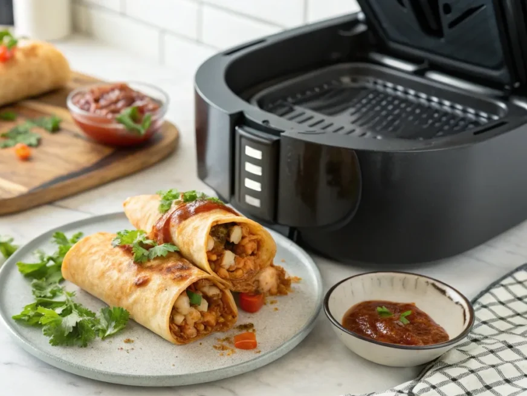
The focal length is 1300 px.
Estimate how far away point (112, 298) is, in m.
0.968
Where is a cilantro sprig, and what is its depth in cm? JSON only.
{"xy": [63, 303], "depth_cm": 97.4}
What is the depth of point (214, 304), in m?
0.956
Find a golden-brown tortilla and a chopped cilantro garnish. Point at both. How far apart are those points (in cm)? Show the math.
Golden-brown tortilla: pixel (136, 281), depth ~ 95.8 cm
Chopped cilantro garnish: pixel (142, 246), depth ~ 98.8 cm
Offset in the image plane ~ 2.5 cm
Depth offset = 98.8 - 95.8 = 3.0 cm
Straight-line distance = sqrt(offset in the image plane**2 + depth offset**2) = sqrt(2.5**2 + 3.0**2) = 3.9 cm
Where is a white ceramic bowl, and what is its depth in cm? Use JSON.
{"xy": [400, 292], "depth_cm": 97.5}
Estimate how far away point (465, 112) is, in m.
1.099
